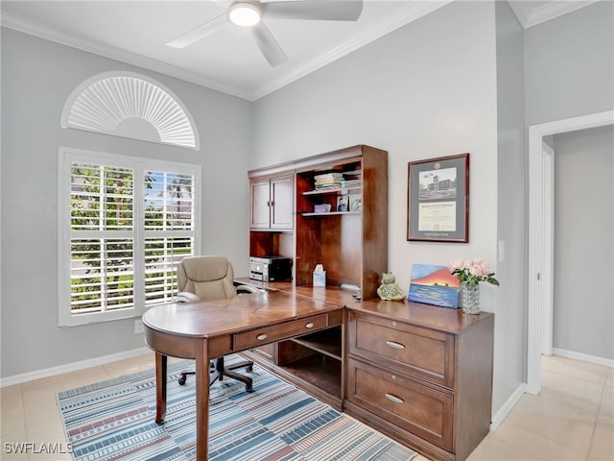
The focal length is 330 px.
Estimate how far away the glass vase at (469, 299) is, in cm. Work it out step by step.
Edges: (470, 285), (470, 314)
Actual size ~ 19.5 cm
Size in pixels = 314 - 285 = 29 px
Distance = focal length * actual size / size in pixels = 330 * 19.5 / 29 = 221.9 cm
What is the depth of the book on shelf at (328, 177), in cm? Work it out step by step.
Edges: (313, 177), (343, 176)
Actual size ~ 26.5 cm
Size in pixels = sqrt((343 - 313)**2 + (177 - 176)**2) = 30 px
Distance = focal length * actual size / size in pixels = 330 * 26.5 / 30 = 291.5 cm
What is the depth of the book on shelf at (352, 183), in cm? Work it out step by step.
Edges: (341, 184), (361, 183)
Actual size ~ 17.4 cm
Size in pixels = sqrt((361 - 341)**2 + (184 - 183)**2) = 20 px
Distance = focal length * actual size / size in pixels = 330 * 17.4 / 20 = 287.1 cm
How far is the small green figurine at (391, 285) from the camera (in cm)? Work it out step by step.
Edges: (376, 293), (404, 293)
Actual size ~ 21.7 cm
Size in pixels = 404 - 376 = 28 px
Distance = focal length * actual size / size in pixels = 330 * 21.7 / 28 = 255.8 cm
